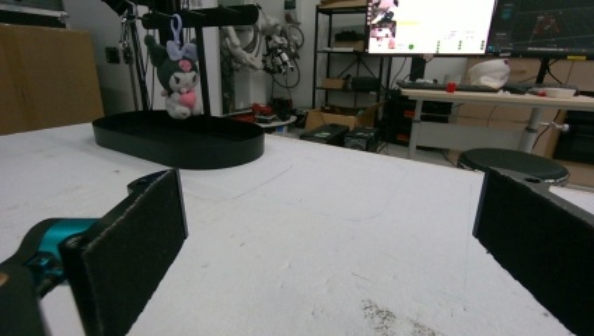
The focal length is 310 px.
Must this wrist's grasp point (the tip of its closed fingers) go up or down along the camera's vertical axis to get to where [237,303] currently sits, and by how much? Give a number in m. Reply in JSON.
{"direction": "down", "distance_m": 0.072}

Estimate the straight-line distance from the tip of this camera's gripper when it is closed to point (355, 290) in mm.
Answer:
105

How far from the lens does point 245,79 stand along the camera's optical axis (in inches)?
119.23

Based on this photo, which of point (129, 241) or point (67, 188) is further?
point (67, 188)

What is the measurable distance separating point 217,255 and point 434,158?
8.171ft

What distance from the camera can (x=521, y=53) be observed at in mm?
1466

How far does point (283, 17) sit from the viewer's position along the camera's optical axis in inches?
124.46

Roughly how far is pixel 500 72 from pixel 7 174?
181.3 centimetres

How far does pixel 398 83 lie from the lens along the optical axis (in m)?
1.606

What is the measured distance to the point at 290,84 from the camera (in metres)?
3.459

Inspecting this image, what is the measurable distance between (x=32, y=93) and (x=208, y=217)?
1901mm

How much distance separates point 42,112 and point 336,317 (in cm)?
205.9

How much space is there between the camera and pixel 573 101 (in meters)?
1.163

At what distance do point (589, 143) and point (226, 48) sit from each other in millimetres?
2856

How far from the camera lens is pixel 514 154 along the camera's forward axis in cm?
109.2

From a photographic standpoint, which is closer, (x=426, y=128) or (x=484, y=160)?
(x=484, y=160)

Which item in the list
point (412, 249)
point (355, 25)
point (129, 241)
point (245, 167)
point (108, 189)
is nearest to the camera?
point (129, 241)

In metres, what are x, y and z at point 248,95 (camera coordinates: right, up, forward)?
(-0.487, 0.723, 3.079)

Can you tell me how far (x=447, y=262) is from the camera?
21.4 centimetres

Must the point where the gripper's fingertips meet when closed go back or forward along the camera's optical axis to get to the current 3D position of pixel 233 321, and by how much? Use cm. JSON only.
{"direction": "forward", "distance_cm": 5.0}

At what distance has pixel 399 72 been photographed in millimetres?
2948

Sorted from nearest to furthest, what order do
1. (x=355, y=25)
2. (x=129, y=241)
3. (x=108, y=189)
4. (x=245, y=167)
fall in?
(x=129, y=241), (x=108, y=189), (x=245, y=167), (x=355, y=25)

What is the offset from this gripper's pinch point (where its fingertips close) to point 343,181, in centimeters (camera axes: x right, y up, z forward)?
(4.5, -0.9, 23.5)

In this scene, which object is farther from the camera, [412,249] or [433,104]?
[433,104]

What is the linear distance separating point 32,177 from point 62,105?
1.743 metres

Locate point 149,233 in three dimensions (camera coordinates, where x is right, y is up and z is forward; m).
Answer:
(-0.034, -0.015, 0.069)

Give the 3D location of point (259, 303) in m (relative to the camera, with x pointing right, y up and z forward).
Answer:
(-0.021, -0.078, 0.175)
